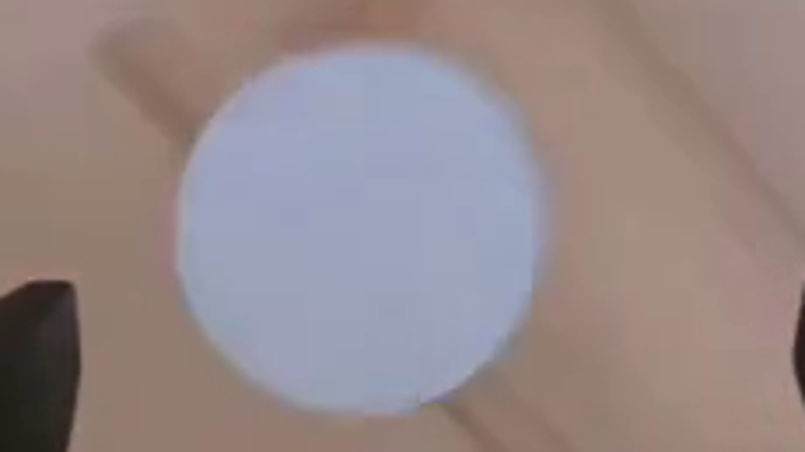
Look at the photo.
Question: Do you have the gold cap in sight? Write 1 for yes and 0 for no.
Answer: 0

